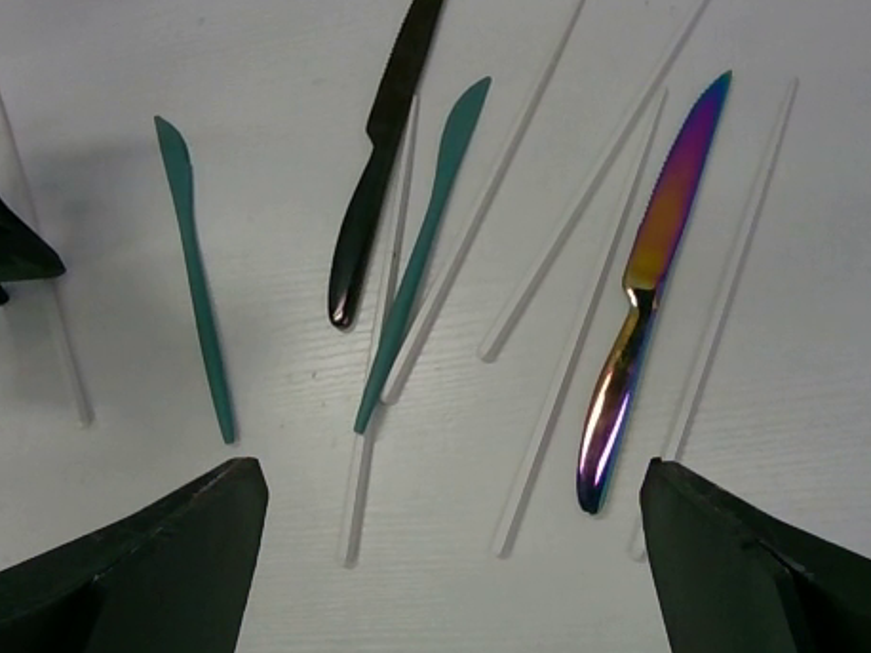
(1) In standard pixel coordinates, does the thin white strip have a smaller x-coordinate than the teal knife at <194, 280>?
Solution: Yes
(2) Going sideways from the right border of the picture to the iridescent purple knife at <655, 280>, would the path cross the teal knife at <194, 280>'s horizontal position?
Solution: No
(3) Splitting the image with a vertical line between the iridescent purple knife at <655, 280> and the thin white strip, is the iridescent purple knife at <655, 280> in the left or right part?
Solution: Right
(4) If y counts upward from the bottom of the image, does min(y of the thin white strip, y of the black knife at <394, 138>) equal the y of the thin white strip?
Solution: Yes
